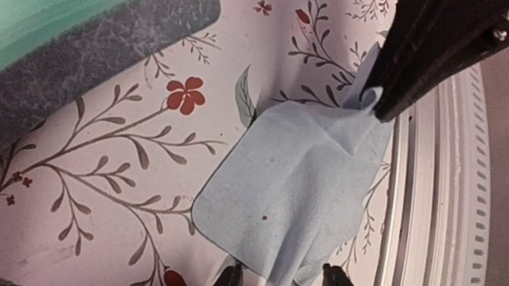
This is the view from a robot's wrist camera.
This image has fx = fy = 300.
- Is the pale blue cloth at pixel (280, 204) still farther away than 6cm along the line the tool tip is pointing?
- No
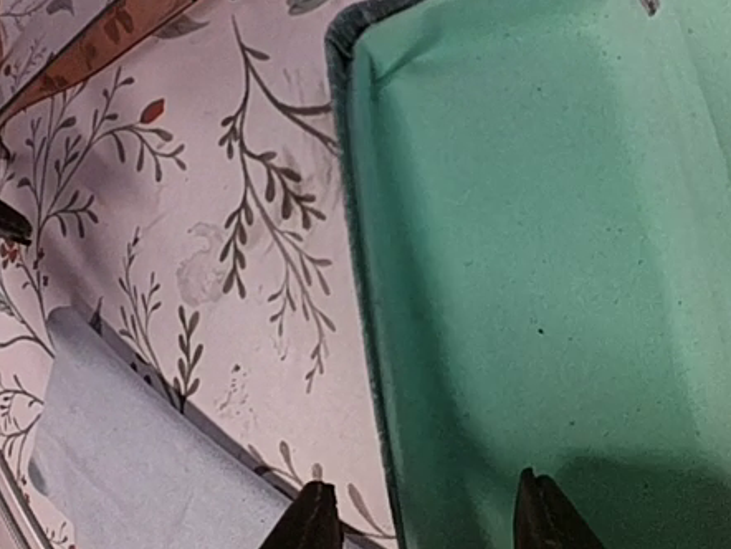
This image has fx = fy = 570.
- Is the pale blue cloth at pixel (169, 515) still farther away than 1cm along the line the tool tip is pointing?
- Yes
